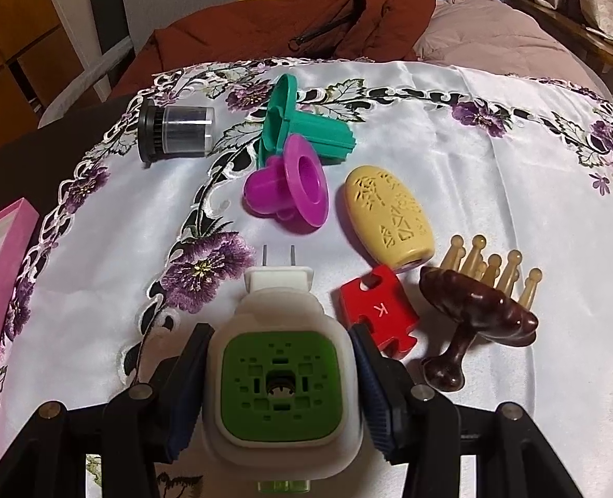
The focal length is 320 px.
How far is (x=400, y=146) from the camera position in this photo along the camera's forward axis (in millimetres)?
242

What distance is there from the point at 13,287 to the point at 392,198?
0.329 metres

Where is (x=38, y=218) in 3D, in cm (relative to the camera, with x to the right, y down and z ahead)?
(-28.8, -3.3, 25.4)

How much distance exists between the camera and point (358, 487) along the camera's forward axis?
113 millimetres

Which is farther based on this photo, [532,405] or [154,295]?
[154,295]

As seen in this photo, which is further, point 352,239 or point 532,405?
point 352,239

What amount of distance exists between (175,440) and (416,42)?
637mm

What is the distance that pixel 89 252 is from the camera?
0.211 m

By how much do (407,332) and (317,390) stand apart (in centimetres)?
7.6

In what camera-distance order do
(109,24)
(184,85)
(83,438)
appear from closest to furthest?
(83,438) < (184,85) < (109,24)

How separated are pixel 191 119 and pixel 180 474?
0.256 meters

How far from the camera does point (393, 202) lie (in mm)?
176

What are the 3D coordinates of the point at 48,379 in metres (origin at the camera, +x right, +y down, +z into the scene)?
(-0.174, 0.091, 0.150)

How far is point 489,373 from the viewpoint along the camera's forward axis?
0.138m

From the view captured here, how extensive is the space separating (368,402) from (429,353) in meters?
0.077

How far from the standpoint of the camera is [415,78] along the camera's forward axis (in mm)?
309

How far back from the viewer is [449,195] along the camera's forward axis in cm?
20.9

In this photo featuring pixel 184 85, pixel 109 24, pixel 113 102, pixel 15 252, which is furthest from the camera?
pixel 109 24

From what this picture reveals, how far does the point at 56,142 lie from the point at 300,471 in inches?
20.36

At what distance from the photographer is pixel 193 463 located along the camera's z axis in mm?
121

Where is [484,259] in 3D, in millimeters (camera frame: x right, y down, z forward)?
(112, 7, 178)

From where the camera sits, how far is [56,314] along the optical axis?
180 mm

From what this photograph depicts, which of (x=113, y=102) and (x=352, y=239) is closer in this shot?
(x=352, y=239)
